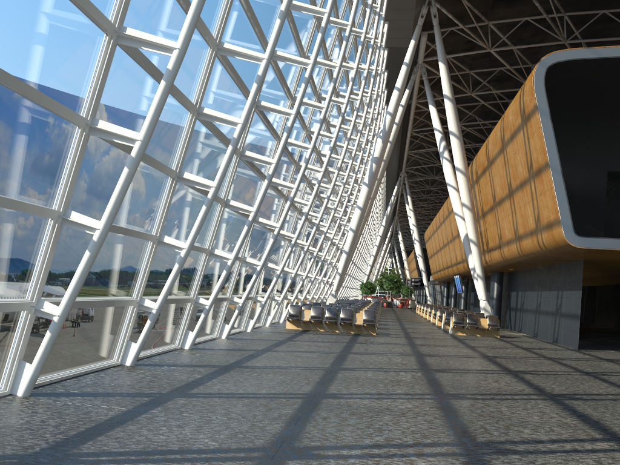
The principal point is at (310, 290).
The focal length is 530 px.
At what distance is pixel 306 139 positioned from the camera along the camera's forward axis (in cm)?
1746

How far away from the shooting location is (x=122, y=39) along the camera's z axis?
20.4ft

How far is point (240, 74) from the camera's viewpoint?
10.4 m

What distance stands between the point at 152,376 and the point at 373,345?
8.12 metres

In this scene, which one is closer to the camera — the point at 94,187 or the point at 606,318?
the point at 94,187

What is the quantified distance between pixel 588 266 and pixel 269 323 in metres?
12.5

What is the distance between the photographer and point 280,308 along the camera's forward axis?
73.4ft

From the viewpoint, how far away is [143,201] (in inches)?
324

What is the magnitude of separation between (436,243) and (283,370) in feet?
124

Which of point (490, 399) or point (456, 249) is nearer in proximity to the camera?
point (490, 399)

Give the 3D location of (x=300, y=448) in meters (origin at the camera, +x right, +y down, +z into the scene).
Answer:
(-0.09, 1.46, 4.95)

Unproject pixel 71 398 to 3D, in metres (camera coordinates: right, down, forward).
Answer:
(-2.85, 1.29, 6.40)

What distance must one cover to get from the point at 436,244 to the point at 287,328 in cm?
2883

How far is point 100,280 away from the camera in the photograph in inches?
305

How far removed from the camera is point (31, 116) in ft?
17.8

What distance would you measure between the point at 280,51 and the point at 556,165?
27.0 feet

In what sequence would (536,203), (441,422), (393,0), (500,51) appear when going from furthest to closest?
(500,51) → (393,0) → (536,203) → (441,422)

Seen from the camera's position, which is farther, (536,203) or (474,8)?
(474,8)

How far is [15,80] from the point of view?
16.4ft

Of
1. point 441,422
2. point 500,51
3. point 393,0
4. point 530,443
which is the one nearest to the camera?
point 530,443

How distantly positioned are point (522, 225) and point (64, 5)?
53.2 ft

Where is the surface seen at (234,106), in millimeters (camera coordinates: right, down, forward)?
(-1498, -3649, 10610)

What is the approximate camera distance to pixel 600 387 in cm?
986
